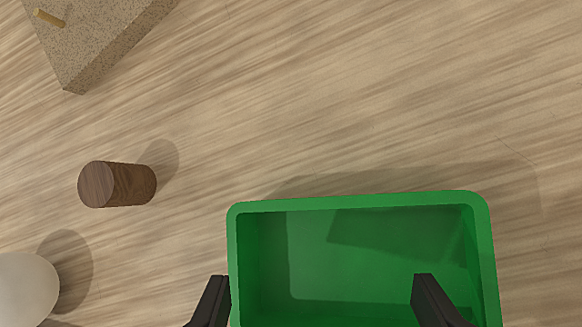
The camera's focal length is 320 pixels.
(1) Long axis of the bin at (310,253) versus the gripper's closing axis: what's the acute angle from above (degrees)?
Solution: ~3 deg
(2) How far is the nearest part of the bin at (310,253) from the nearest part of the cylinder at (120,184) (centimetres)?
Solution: ~8.6 cm
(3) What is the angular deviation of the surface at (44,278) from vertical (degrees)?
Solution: ~13 deg
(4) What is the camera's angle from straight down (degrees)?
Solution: ~18 deg
